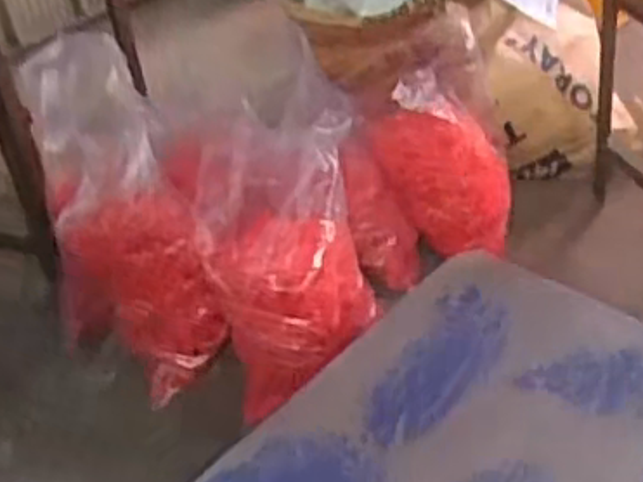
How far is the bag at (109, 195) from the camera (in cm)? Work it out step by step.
Edges: (52, 40), (168, 401)
Actual size ≈ 37.9 cm
Size in pixels = √((168 − 52)² + (401 − 40)²) = 379 px
Focal length ≈ 1040 px
Distance from the camera = focal length × actual size ÷ size in pixels = 1040 × 37.9 ÷ 379 = 104.0 cm
